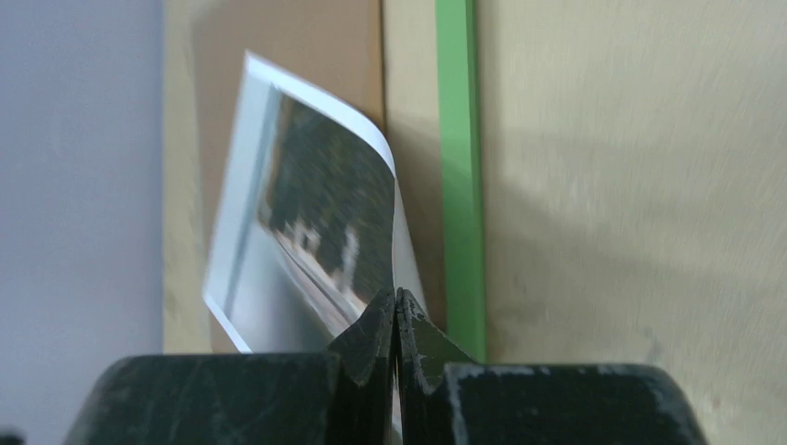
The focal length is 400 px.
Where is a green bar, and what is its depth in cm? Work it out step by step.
Position in the image: (463, 209)
Opposite edges: (442, 181), (479, 180)
Span in pixels = sqrt((479 - 442)^2 + (181 - 180)^2) = 37 px
Real span: about 2.1 cm
Depth = focal length * real span / span in pixels = 400 * 2.1 / 37 = 22.7 cm
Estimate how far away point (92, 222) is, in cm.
53.9
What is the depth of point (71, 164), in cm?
50.9
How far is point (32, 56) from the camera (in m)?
0.463
